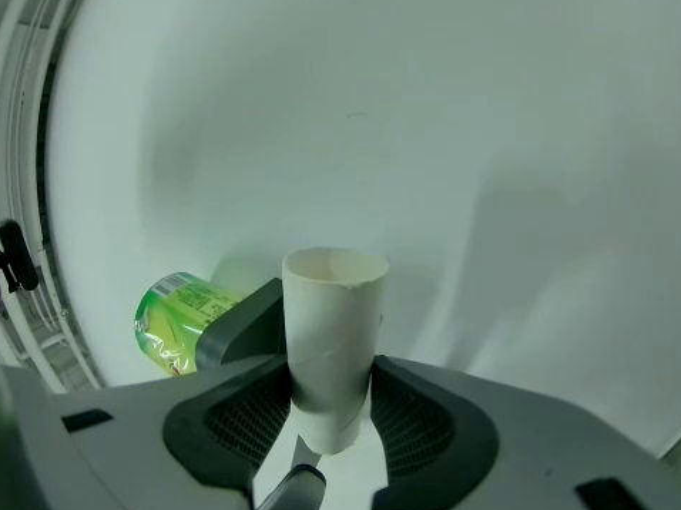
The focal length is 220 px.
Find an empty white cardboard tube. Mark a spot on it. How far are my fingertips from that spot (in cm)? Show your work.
Where the fingertips would meet: at (315, 352), depth ≈ 10.7 cm
Empty white cardboard tube: at (331, 338), depth ≈ 7.1 cm
Forward = object depth - fingertip depth = 7.1 - 10.7 = -3.6 cm
Right of the fingertips ≈ 0.8 cm
Down from the fingertips ≈ -2.3 cm
Straight-line distance = sqrt(forward^2 + right^2 + down^2) = sqrt((-3.6)^2 + 0.8^2 + (-2.3)^2) = 4.3 cm
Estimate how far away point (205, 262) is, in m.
0.206
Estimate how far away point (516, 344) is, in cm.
13.1
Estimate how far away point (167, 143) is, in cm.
18.1
